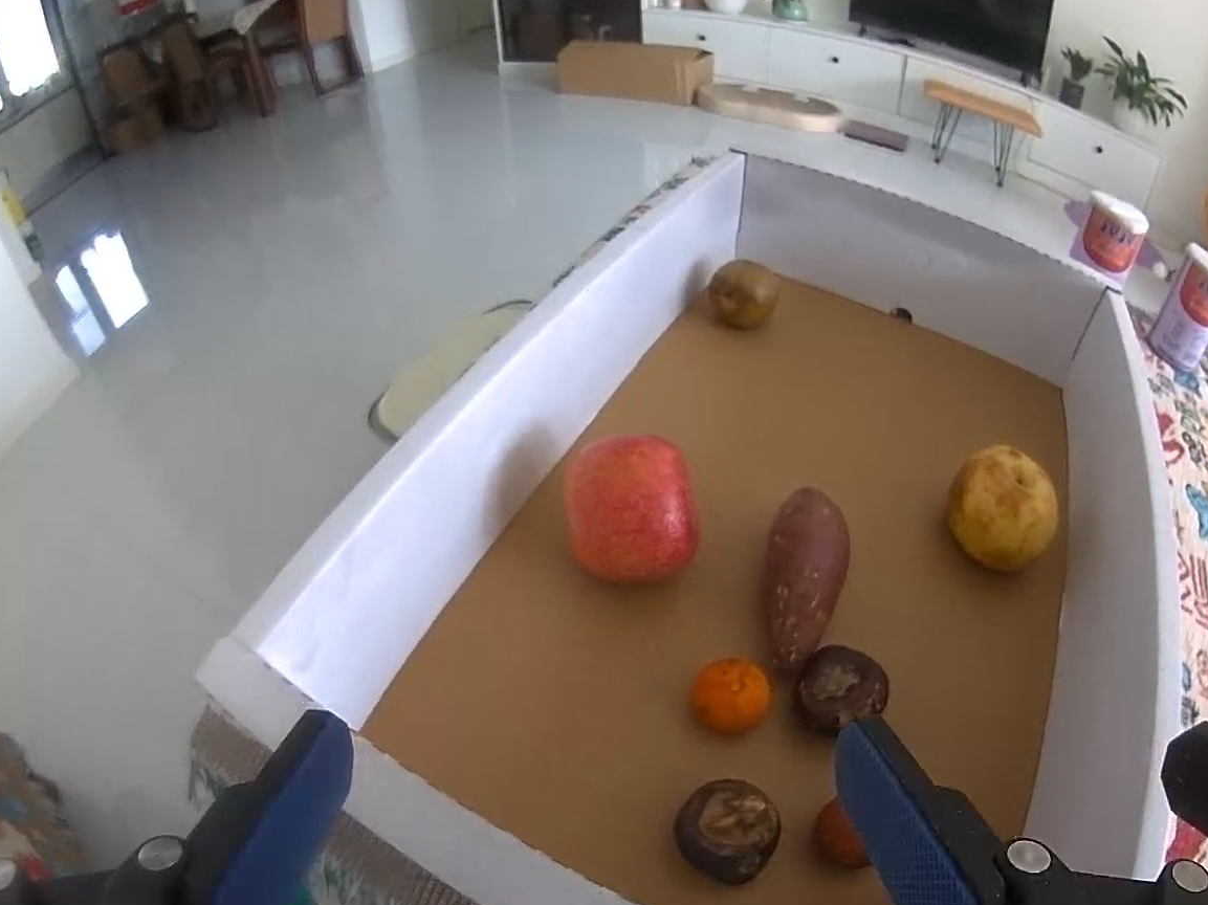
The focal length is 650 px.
<question>Teleop here, how wide is the round bumpy red apple at x=635, y=530 so I can set the jaws (cm)? Answer in a sentence.</question>
<answer>The round bumpy red apple at x=635, y=530 measures 5.5 centimeters across.</answer>
<question>What is the distance between the sweet potato at x=809, y=544 and the round bumpy red apple at x=635, y=530, measured point to point (cm)? Answer in a sentence.</question>
<answer>The segment joining the sweet potato at x=809, y=544 and the round bumpy red apple at x=635, y=530 has a length of 7.9 centimeters.</answer>
<question>Distance of the sweet potato at x=809, y=544 from the lens (cm)? Answer in a sentence.</question>
<answer>Along the camera's viewing axis, the sweet potato at x=809, y=544 is 27.6 centimeters out.</answer>
